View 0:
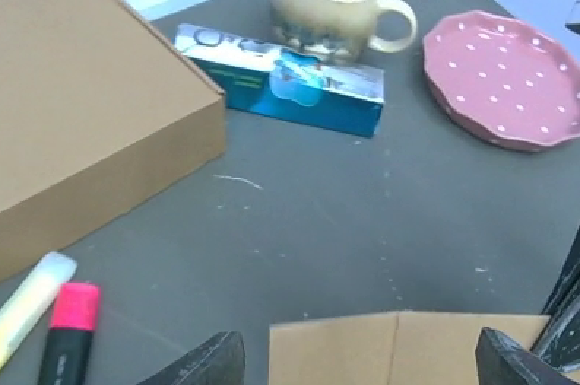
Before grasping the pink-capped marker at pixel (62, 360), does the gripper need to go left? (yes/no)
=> Yes
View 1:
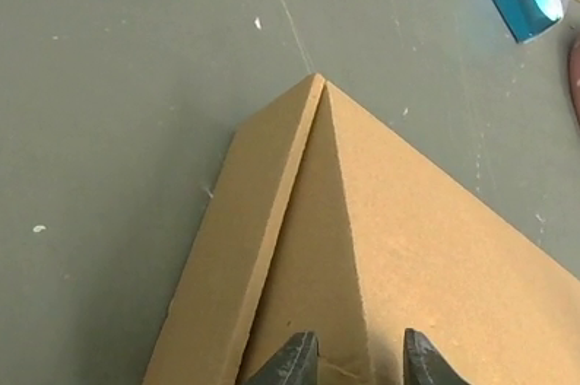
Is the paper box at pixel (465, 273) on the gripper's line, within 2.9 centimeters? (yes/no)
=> No
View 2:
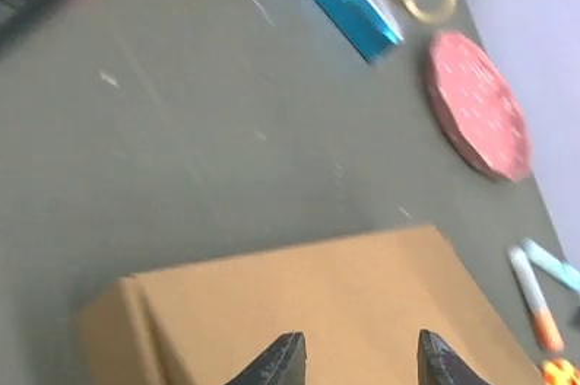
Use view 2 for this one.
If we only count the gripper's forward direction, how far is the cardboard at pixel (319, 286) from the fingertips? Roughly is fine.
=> 11 centimeters
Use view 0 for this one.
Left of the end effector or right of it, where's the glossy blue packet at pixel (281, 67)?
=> Left
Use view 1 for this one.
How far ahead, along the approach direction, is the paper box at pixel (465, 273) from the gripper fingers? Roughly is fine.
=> 6 centimeters
